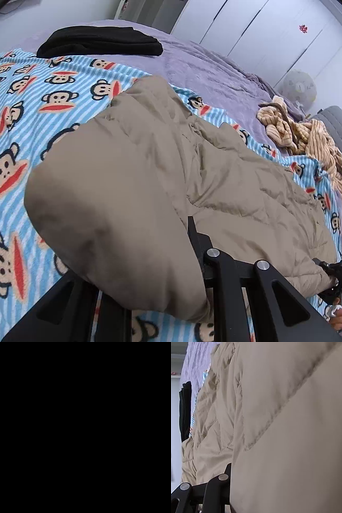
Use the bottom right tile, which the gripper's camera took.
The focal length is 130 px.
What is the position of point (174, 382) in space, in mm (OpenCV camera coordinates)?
(-1525, -806, 1930)

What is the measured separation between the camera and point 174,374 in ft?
6.071

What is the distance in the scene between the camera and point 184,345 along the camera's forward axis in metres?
2.899

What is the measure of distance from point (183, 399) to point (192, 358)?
0.302 m

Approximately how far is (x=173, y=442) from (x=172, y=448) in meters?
0.097

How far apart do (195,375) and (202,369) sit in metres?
0.115

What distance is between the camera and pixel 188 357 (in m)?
0.906

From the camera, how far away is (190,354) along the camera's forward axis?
867 millimetres

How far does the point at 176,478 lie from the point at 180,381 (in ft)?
4.314

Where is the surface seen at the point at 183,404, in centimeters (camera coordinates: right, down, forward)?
(-48.9, -15.0, 74.8)

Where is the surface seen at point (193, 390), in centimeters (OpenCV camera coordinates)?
(-38.3, -22.0, 68.2)

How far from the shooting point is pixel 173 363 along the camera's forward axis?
2204 millimetres

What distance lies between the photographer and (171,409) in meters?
1.788

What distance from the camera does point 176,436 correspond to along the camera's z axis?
1710 millimetres

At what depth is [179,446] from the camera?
1.677 meters

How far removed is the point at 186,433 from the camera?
31.23 inches
